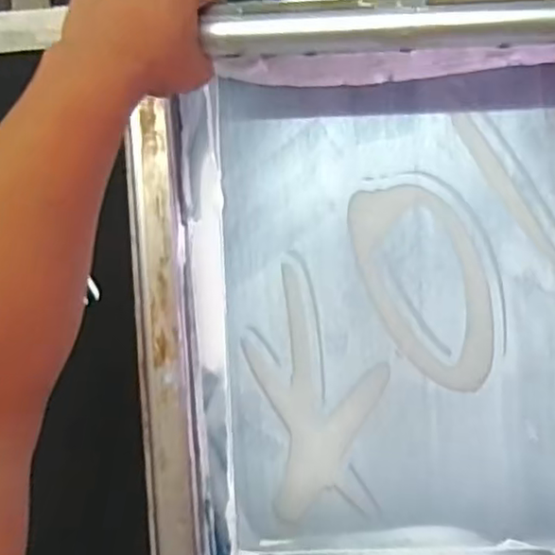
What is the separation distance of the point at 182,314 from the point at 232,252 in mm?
73

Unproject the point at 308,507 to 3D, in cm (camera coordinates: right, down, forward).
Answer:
(3.1, 21.6, 57.1)

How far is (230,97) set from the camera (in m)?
0.571

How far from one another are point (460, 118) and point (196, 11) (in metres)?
0.249

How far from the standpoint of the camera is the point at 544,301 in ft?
1.718

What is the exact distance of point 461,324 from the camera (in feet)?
1.767

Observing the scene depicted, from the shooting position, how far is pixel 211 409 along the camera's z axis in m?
0.583

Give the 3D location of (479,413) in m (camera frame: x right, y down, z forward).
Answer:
(0.186, 0.125, 0.538)

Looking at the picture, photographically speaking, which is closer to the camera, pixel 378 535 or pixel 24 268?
pixel 24 268

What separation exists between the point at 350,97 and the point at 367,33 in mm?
107

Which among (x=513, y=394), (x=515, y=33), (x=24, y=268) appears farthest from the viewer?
(x=513, y=394)

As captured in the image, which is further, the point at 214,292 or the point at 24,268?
the point at 214,292

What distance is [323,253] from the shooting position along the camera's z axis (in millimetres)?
554

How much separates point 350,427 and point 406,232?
0.189 meters

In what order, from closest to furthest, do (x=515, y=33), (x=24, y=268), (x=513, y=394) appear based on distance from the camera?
(x=24, y=268) → (x=515, y=33) → (x=513, y=394)

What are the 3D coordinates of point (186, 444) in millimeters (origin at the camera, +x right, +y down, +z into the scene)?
(-81, 153, 569)

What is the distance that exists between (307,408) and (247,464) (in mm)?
78

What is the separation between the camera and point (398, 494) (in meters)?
0.553

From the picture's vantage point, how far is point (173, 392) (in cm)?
56.4

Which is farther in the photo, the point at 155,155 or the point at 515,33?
the point at 155,155

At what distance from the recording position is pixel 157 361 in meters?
0.565

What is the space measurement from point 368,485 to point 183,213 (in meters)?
0.307

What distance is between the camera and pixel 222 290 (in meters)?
0.578
